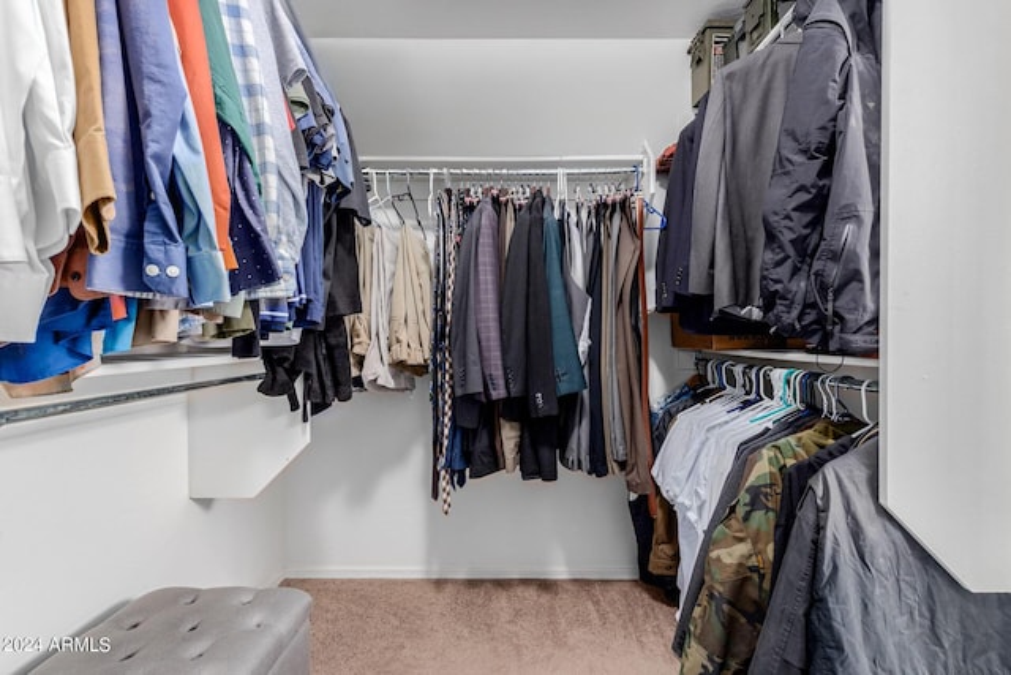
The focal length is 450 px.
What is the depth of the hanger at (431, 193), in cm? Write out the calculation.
Opposite edges: (432, 169), (431, 217)
Actual size ≈ 20.2 cm
Size in pixels = √((432 − 431)² + (217 − 169)²) = 48 px
Distance = focal length × actual size ÷ size in pixels = 450 × 20.2 ÷ 48 = 189.4 cm
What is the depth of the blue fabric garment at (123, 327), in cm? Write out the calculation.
Opposite edges: (126, 298), (116, 353)
Actual size ≈ 7.6 cm
Size in pixels = √((126 − 116)² + (353 − 298)²) = 56 px
Distance = focal length × actual size ÷ size in pixels = 450 × 7.6 ÷ 56 = 61.1 cm
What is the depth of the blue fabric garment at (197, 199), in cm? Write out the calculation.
Opposite edges: (187, 90), (211, 306)
Actual size ≈ 26.9 cm
Size in pixels = √((211 − 187)² + (306 − 90)²) = 217 px
Distance = focal length × actual size ÷ size in pixels = 450 × 26.9 ÷ 217 = 55.8 cm
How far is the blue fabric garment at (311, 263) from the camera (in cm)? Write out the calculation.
Opposite edges: (314, 182), (309, 328)
Actual size ≈ 35.2 cm
Size in pixels = √((314 − 309)² + (328 − 182)²) = 146 px
Distance = focal length × actual size ÷ size in pixels = 450 × 35.2 ÷ 146 = 108.5 cm
